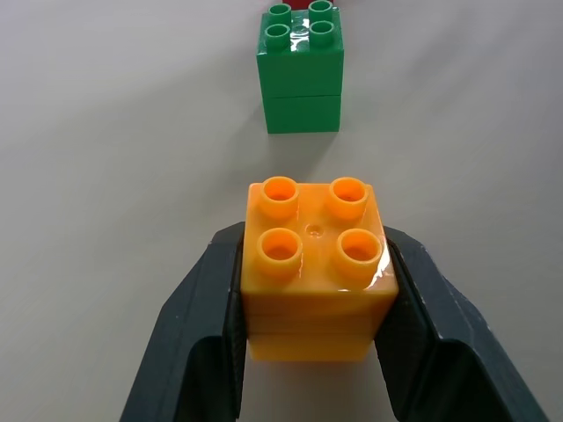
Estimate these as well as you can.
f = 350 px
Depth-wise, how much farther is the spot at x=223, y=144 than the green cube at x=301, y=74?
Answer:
About 0.023 meters
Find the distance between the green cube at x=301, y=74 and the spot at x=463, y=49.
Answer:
About 0.097 meters
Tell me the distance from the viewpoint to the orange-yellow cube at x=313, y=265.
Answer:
About 0.071 meters
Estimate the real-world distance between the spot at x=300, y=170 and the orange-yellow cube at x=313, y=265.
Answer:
About 0.073 meters
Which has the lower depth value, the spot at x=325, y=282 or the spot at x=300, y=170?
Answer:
The spot at x=325, y=282
